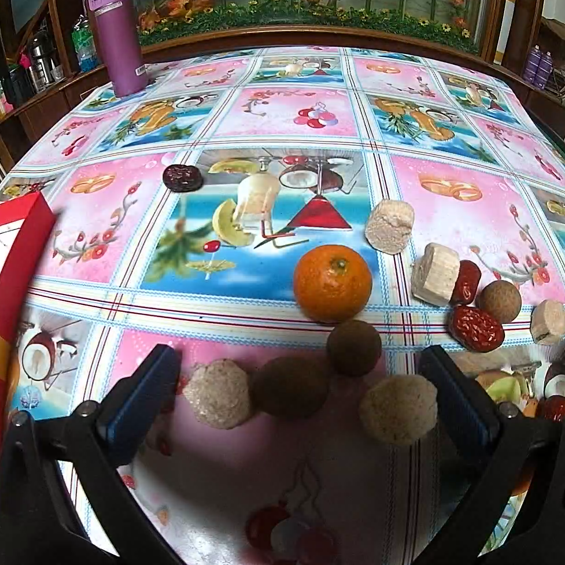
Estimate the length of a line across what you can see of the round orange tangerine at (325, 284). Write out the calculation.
Physical size ≈ 3.1 cm
Edges: (293, 284), (372, 284)
Apparent size = 372 - 293 = 79 px
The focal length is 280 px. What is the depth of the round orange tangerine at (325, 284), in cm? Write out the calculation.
Distance = focal length * physical size / apparent size = 280 * 3.1 / 79 = 11.0 cm
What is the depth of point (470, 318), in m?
0.11
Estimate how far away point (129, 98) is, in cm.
31.8
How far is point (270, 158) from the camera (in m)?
0.19
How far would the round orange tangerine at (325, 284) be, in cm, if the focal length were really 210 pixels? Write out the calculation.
Distance = focal length * physical size / apparent size = 210 * 3.1 / 79 = 8.2 cm
